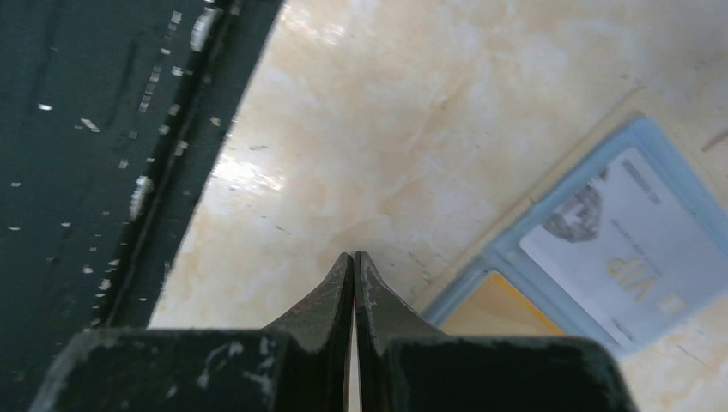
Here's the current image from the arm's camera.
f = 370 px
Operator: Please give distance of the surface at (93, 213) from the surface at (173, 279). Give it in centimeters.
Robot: 4 cm
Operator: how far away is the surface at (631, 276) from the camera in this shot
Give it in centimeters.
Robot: 15 cm
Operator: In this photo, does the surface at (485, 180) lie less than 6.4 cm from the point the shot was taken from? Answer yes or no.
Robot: no
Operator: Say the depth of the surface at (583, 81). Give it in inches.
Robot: 5 in
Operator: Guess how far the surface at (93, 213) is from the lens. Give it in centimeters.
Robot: 13 cm
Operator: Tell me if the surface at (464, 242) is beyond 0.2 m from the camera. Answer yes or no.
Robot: no
